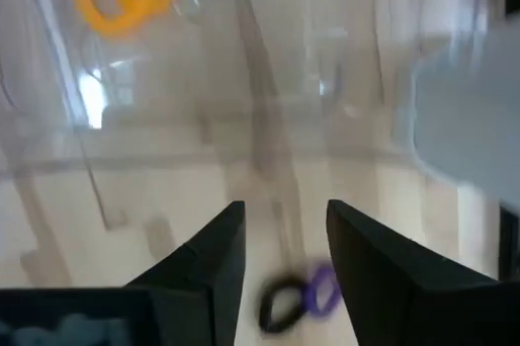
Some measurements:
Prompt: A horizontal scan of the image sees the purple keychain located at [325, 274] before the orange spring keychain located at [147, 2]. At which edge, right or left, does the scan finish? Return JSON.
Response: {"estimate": "left"}

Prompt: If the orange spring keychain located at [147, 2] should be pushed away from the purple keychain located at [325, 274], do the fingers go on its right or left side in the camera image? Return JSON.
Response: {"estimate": "right"}

